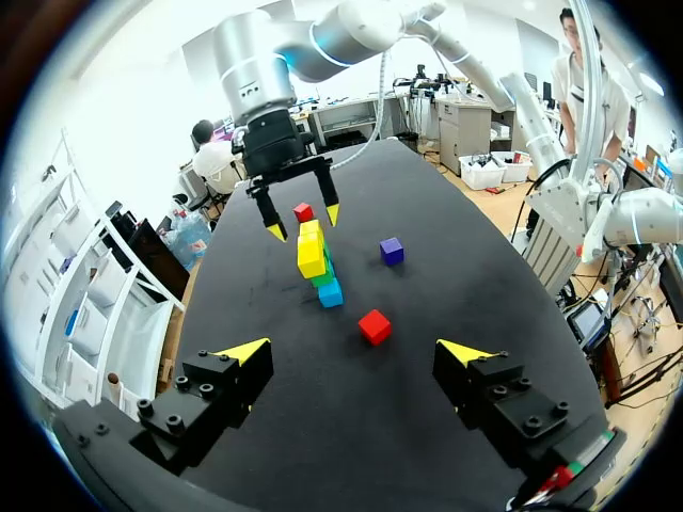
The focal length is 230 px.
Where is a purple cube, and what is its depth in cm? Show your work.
Pixel: (390, 248)
Opposite edges: (388, 239), (396, 264)
Span in the image = sqrt((396 - 388)**2 + (264 - 239)**2) = 26 px
Real span ~ 4.4 cm
Distance = focal length * real span / span in the image = 230 * 4.4 / 26 = 38.9 cm
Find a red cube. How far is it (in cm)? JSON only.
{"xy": [376, 328], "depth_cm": 27.2}
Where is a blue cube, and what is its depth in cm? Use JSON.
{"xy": [331, 296], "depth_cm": 32.2}
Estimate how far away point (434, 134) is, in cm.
225.0
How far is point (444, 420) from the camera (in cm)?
19.6
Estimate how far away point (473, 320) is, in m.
0.275
